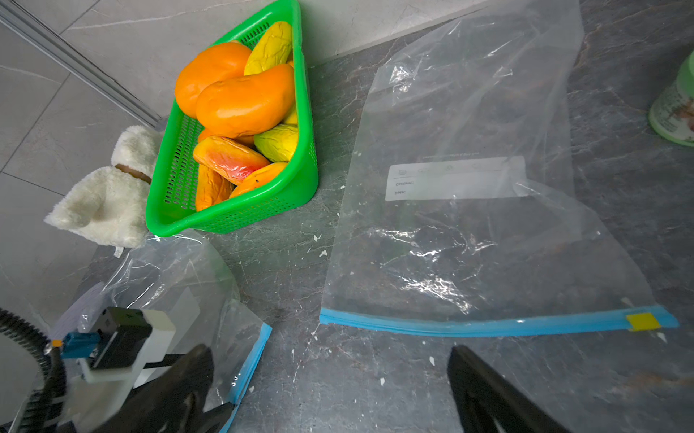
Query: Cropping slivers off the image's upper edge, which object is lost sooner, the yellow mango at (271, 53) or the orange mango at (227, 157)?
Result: the yellow mango
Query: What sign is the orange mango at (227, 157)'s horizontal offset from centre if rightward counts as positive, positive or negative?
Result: negative
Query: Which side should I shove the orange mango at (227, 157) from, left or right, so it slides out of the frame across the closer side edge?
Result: right
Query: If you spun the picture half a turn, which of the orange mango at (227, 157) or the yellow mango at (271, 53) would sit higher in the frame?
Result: the orange mango
